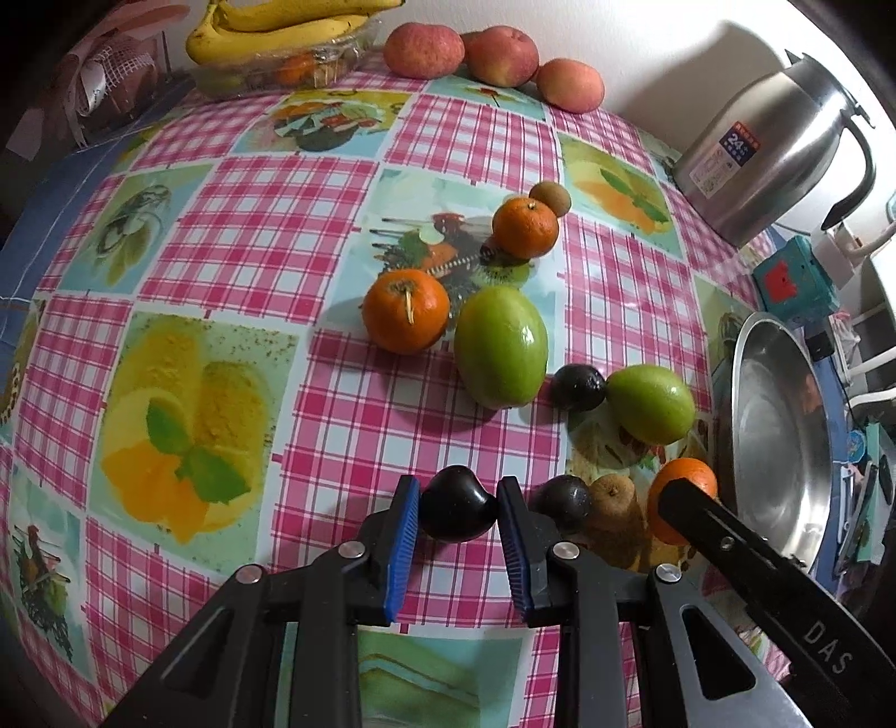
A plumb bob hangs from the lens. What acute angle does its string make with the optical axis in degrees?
22 degrees
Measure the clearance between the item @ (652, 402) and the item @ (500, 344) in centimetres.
4 cm
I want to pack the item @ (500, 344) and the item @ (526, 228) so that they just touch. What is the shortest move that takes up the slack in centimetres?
4 cm
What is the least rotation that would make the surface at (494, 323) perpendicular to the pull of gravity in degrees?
19 degrees
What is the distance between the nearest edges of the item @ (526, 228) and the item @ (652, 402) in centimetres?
7 cm
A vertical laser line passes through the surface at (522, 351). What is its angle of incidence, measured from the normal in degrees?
16 degrees
